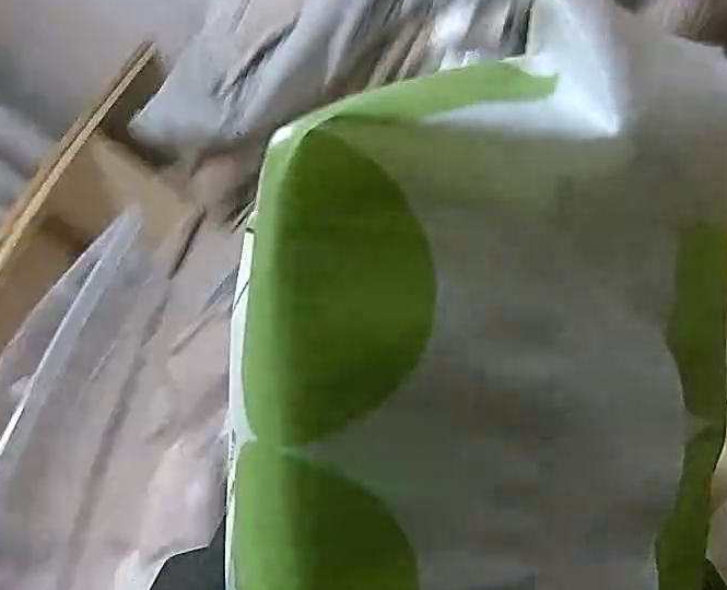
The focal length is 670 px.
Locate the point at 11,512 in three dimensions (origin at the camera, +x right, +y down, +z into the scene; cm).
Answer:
(-21.0, 12.4, 34.3)

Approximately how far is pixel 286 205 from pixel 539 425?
33 mm

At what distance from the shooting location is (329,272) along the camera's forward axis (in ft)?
0.203

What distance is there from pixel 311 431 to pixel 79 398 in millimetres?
402

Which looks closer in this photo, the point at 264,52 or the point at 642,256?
the point at 642,256

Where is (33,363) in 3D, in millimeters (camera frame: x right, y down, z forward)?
(-337, 66, 625)

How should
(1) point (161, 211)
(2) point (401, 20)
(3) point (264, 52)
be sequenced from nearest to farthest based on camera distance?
(2) point (401, 20)
(3) point (264, 52)
(1) point (161, 211)

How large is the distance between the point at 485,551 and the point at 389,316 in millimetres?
26

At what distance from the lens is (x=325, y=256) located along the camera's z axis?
0.062 m

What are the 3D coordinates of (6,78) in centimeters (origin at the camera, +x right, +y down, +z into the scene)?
(-91.6, -54.8, 147.6)

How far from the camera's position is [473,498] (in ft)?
0.211

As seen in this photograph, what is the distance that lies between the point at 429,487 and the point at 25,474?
0.374m

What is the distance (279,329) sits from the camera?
0.062m

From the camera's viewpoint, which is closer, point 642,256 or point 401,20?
point 642,256

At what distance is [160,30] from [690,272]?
1.499 meters

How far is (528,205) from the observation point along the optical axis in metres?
0.065

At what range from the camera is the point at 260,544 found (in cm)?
6.3

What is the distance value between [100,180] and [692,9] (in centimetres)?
120.0

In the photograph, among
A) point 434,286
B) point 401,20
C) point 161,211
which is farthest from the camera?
point 161,211

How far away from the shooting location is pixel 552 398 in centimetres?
6.6

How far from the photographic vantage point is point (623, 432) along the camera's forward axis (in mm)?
68

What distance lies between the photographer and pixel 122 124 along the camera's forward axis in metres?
1.307

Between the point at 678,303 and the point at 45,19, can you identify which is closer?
the point at 678,303
